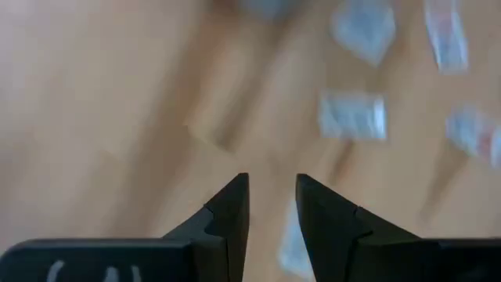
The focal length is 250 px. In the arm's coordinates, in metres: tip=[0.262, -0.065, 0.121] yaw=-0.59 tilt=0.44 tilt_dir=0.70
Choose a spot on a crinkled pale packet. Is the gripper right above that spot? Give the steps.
Crinkled pale packet: pixel (352, 112)
Where the gripper would land: (246, 174)
Offset right in the image ≈ 0.098 m
Offset up in the image ≈ 0.056 m
Image right, in the arm's axes = (cos(yaw), sin(yaw)) = (cos(-0.59), sin(-0.59)) = (0.831, -0.556)
Image up, in the arm's axes = (-sin(yaw), cos(yaw)) = (0.556, 0.831)
Move = offset right * image right + offset up * image up = 0.098 * (0.831, -0.556) + 0.056 * (0.556, 0.831) = (0.113, -0.008) m
New position = tip + move = (0.262, -0.065) + (0.113, -0.008) = (0.375, -0.073) m
Length of the move = sqrt(0.113^2 + (-0.008)^2) = 0.113 m
Lined up (within 0.02 m)? 0.113 >= 0.02, so no
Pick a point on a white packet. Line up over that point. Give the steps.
White packet: pixel (444, 26)
Where the gripper would land: (246, 174)
Offset right in the image ≈ 0.190 m
Offset up in the image ≈ 0.142 m
Image right, in the arm's axes = (cos(yaw), sin(yaw)) = (cos(-0.59), sin(-0.59)) = (0.831, -0.556)
Image up, in the arm's axes = (-sin(yaw), cos(yaw)) = (0.556, 0.831)
Move = offset right * image right + offset up * image up = 0.190 * (0.831, -0.556) + 0.142 * (0.556, 0.831) = (0.237, 0.012) m
New position = tip + move = (0.262, -0.065) + (0.237, 0.012) = (0.499, -0.053) m
Length of the move = sqrt(0.237^2 + 0.012^2) = 0.237 m
Already lined up (within 0.02 m)? 0.237 >= 0.02, so no
